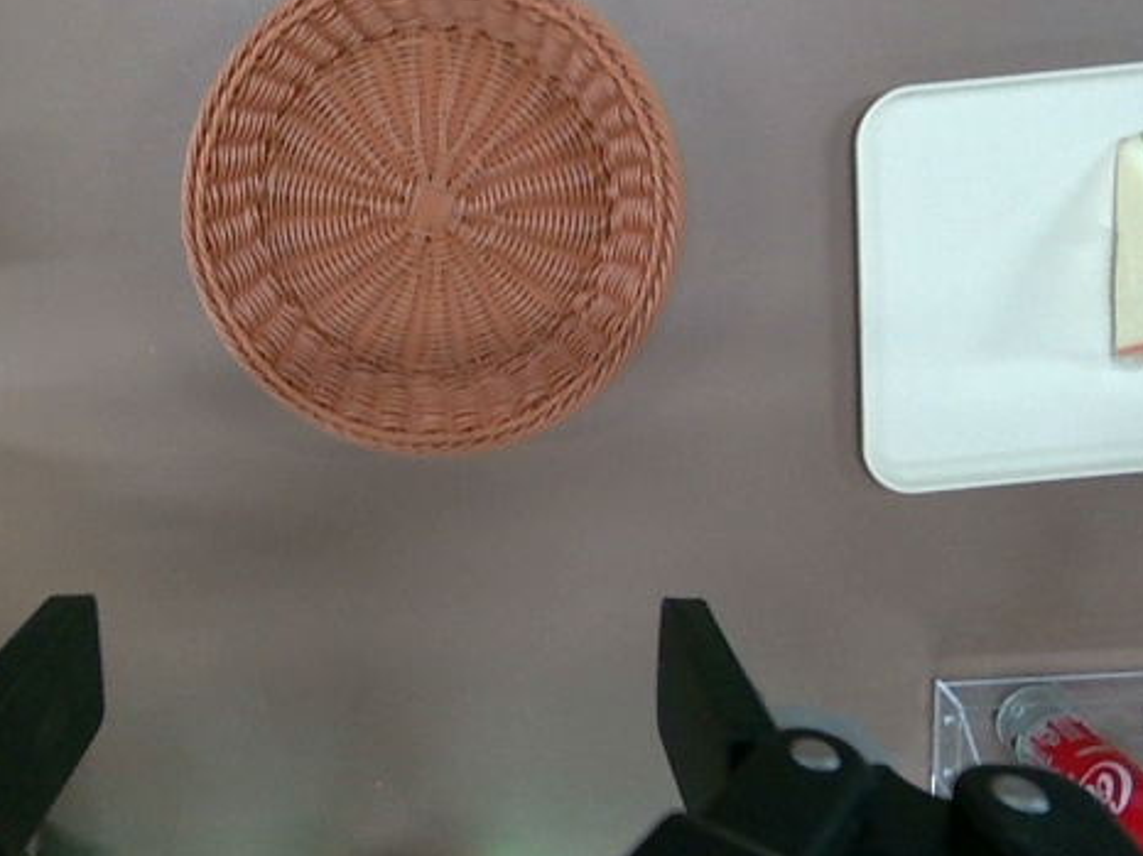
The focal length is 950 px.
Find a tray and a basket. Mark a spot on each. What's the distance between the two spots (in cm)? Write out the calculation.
Tray: at (994, 386), depth: about 62.5 cm
Basket: at (432, 172), depth: about 59.8 cm
Offset across the image: about 39.5 cm
Depth offset = 62.5 - 59.8 = 2.7 cm
Straight-line distance = sqrt(offset across the image^2 + depth offset^2) = sqrt(39.5^2 + 2.7^2) = 39.6 cm
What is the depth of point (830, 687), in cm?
66.9
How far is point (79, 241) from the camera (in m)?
0.622
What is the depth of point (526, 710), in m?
0.677
